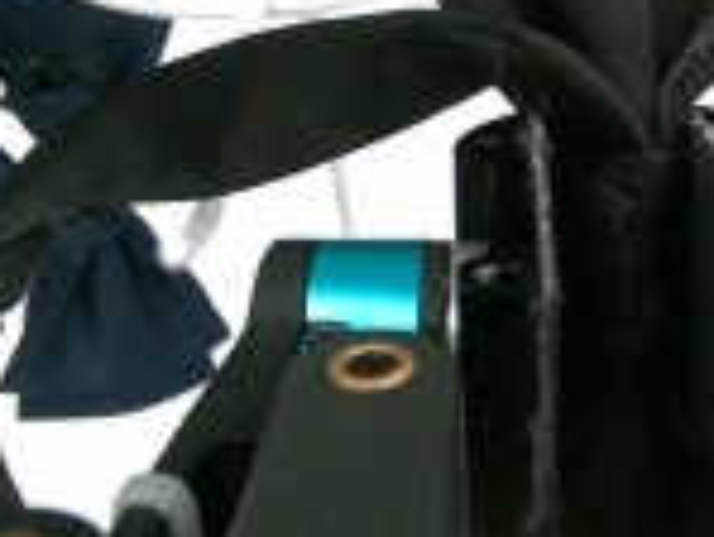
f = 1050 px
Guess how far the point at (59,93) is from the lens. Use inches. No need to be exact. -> about 9 inches
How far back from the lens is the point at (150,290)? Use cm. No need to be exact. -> about 26 centimeters
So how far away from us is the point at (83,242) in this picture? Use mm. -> about 252 millimeters
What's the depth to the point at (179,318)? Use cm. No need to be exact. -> about 26 centimeters
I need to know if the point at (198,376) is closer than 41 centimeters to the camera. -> yes
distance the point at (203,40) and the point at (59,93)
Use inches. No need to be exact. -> about 10 inches
